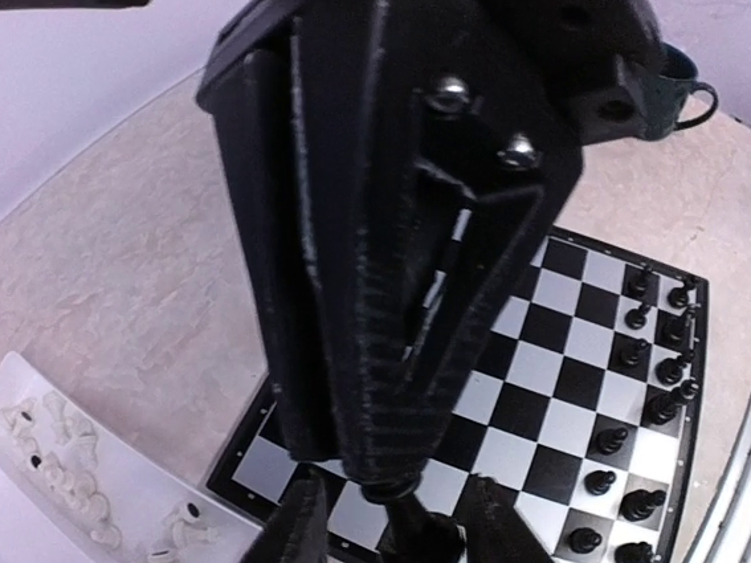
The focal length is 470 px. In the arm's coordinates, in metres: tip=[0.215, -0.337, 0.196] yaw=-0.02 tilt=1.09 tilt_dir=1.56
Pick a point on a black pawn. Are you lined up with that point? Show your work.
Black pawn: at (633, 554)
Going straight down, the gripper lands at: (395, 498)
Offset right in the image ≈ 0.131 m
Offset up in the image ≈ -0.025 m
Image right, in the arm's axes = (cos(yaw), sin(yaw)) = (cos(-0.02), sin(-0.02)) = (1.000, -0.020)
Image up, in the arm's axes = (-sin(yaw), cos(yaw)) = (0.020, 1.000)
Move = offset right · image right + offset up · image up = 0.131 · (1.000, -0.020) + (-0.025) · (0.020, 1.000) = (0.131, -0.028) m
New position = tip + move = (0.215, -0.337) + (0.131, -0.028) = (0.346, -0.365) m
Length of the move = √(0.131² + (-0.028)²) = 0.134 m
Lined up (within 0.02 m)? 0.134 ≥ 0.02, so no
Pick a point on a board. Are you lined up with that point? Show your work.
Board: at (551, 384)
Going straight down, the gripper lands at: (395, 498)
Offset right in the image ≈ 0.097 m
Offset up in the image ≈ 0.090 m
Image right, in the arm's axes = (cos(yaw), sin(yaw)) = (cos(-0.02), sin(-0.02)) = (1.000, -0.020)
Image up, in the arm's axes = (-sin(yaw), cos(yaw)) = (0.020, 1.000)
Move = offset right · image right + offset up · image up = 0.097 · (1.000, -0.020) + 0.090 · (0.020, 1.000) = (0.099, 0.088) m
New position = tip + move = (0.215, -0.337) + (0.099, 0.088) = (0.314, -0.249) m
Length of the move = √(0.099² + 0.088²) = 0.132 m
Lined up (within 0.02 m)? 0.132 ≥ 0.02, so no
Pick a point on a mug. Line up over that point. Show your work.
Mug: at (669, 88)
Going straight down, the gripper lands at: (395, 498)
Offset right in the image ≈ 0.273 m
Offset up in the image ≈ 0.343 m
Image right, in the arm's axes = (cos(yaw), sin(yaw)) = (cos(-0.02), sin(-0.02)) = (1.000, -0.020)
Image up, in the arm's axes = (-sin(yaw), cos(yaw)) = (0.020, 1.000)
Move = offset right · image right + offset up · image up = 0.273 · (1.000, -0.020) + 0.343 · (0.020, 1.000) = (0.280, 0.338) m
New position = tip + move = (0.215, -0.337) + (0.280, 0.338) = (0.495, 0.001) m
Length of the move = √(0.280² + 0.338²) = 0.439 m
Lined up before the move (within 0.02 m)? 0.439 ≥ 0.02, so no
